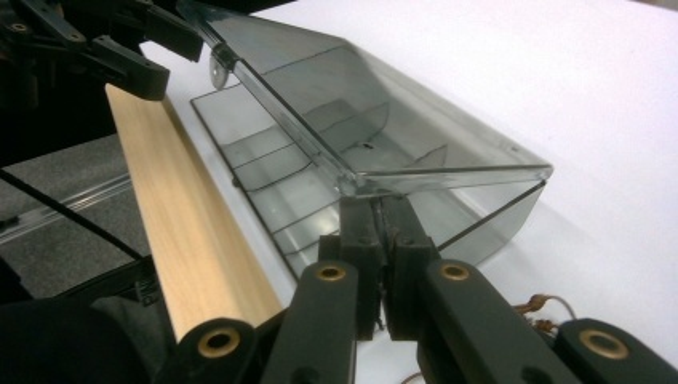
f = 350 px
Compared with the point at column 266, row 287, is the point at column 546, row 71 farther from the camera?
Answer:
Yes
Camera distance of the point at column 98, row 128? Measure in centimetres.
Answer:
114.9 cm
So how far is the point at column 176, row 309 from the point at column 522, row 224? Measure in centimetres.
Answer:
19.7 cm
